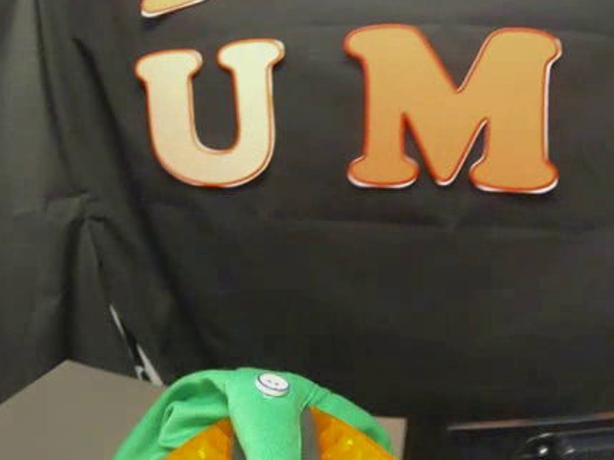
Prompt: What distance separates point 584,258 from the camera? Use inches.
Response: 31.0 in

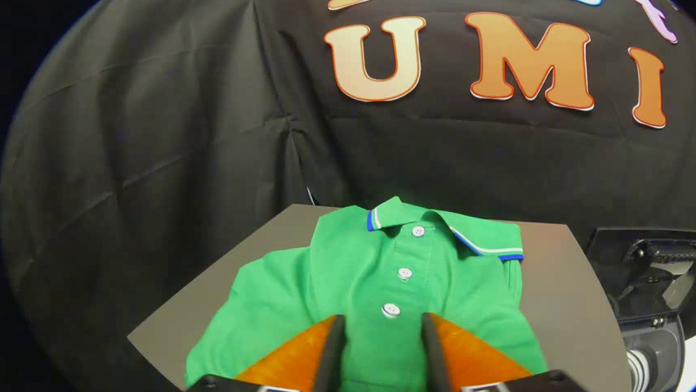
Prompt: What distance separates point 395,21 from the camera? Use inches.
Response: 26.5 in

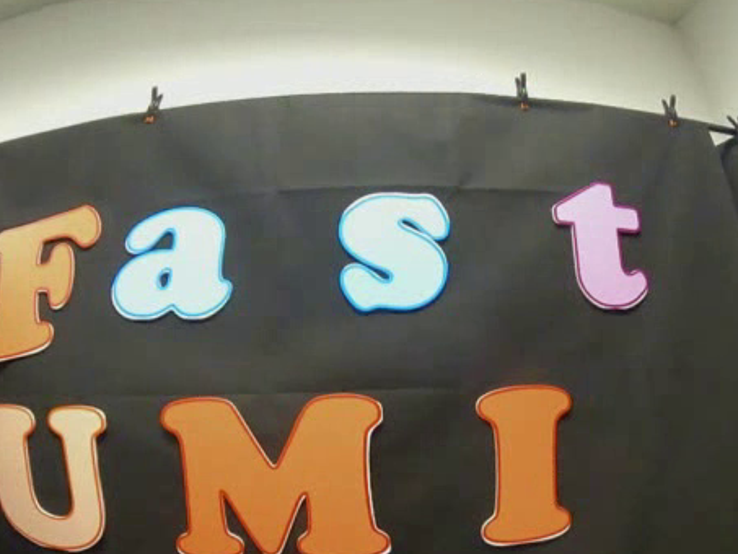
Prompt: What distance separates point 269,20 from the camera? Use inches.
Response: 66.7 in

